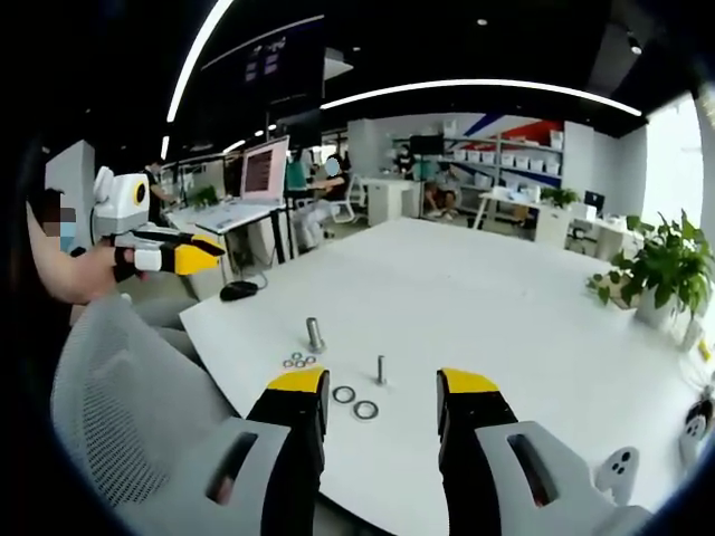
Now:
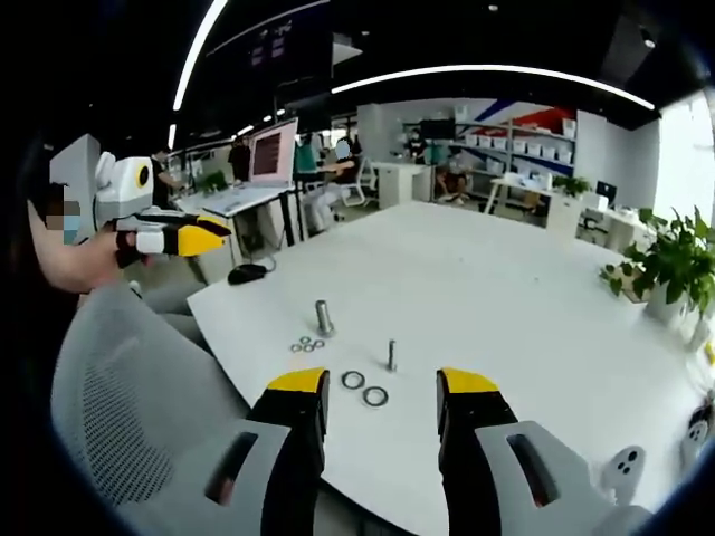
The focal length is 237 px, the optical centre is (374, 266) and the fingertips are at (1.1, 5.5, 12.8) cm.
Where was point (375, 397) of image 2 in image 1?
[365, 411]
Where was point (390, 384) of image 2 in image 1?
[380, 398]
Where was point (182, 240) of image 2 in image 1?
[179, 259]
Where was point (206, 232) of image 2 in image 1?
[201, 252]
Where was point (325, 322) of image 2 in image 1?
[316, 338]
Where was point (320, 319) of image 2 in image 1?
[310, 336]
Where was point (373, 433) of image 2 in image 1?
[367, 444]
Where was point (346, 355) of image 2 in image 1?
[337, 371]
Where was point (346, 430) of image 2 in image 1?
[340, 441]
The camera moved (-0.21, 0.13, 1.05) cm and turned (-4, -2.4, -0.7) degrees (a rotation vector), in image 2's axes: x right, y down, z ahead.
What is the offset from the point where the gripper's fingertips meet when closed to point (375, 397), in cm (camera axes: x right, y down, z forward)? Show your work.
Same point in image 1: (365, 411)
Lens distortion: too large to triangulate
Depth: about 28.3 cm
Right of the camera: about 0.0 cm
Down from the camera: about 17.6 cm
Offset = (right, down, depth) - fingertips = (0.0, 17.6, 28.3) - (1.1, 5.5, 12.8) = (-1.1, 12.1, 15.5) cm
Between the fingers? no
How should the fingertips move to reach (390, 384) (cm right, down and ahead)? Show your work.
Same point in image 1: (380, 398)
Lens distortion: too large to triangulate
Depth: about 30.2 cm
Right of the camera: about 2.2 cm
Down from the camera: about 16.6 cm
Offset = (right, down, depth) - fingertips = (2.2, 16.6, 30.2) - (1.1, 5.5, 12.8) = (1.1, 11.1, 17.4) cm
Between the fingers? no
